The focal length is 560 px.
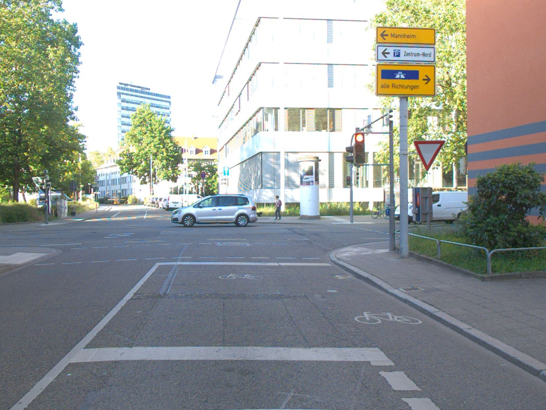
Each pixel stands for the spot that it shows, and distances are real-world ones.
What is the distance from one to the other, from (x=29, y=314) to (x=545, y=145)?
46.0 ft

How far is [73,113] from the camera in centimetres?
3895

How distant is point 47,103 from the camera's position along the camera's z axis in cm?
3689

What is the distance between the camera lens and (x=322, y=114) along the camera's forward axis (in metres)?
55.9

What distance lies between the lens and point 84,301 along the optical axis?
880 cm

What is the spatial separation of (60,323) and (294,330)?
10.0 feet

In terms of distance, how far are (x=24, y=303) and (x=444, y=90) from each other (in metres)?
36.6

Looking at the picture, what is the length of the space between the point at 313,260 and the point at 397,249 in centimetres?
276

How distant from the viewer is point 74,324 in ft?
23.2

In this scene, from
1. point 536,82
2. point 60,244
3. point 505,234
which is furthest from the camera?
point 60,244

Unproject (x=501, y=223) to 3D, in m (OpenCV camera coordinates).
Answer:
(4.53, 0.36, 11.29)

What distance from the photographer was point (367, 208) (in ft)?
147

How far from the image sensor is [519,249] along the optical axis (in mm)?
11193

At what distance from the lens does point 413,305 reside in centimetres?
884

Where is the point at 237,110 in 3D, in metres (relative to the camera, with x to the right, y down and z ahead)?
(-4.18, -10.66, 66.65)

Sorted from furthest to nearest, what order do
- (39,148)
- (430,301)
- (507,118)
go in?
1. (39,148)
2. (507,118)
3. (430,301)

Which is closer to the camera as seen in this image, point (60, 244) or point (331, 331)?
point (331, 331)

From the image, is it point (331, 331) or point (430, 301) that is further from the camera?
point (430, 301)

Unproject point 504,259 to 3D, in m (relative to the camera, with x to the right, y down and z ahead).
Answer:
(4.33, 0.97, 10.69)

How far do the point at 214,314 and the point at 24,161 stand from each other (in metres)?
43.0

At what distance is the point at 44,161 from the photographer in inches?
1841

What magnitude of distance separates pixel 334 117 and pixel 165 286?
42.2 m

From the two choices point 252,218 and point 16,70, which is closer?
point 252,218
